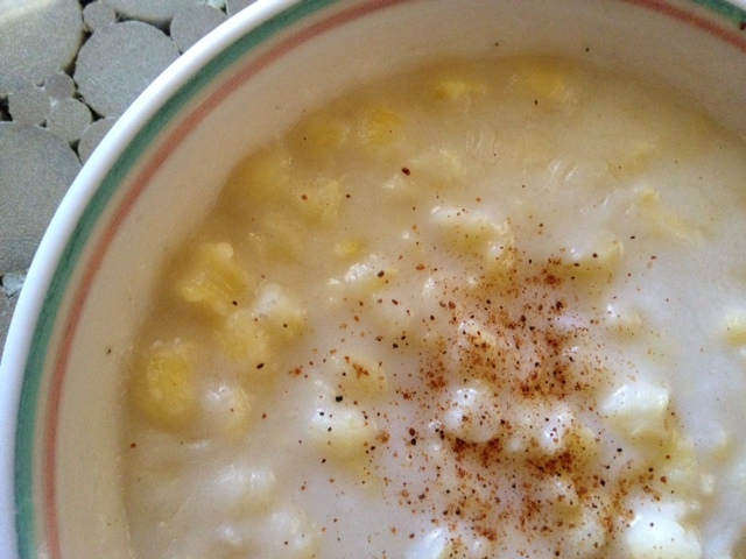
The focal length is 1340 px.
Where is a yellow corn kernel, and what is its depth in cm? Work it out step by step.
Location: (167, 387)
Opposite edges: (164, 346), (168, 429)
Span in pixels = √((168 - 164)² + (429 - 346)²) = 83 px
Real span ≈ 1.2 cm
Distance from the camera = focal length · real span / span in pixels = 1340 · 1.2 / 83 = 19.4 cm
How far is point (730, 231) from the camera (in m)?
0.215
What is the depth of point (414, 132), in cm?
20.9
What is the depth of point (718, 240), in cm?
21.4
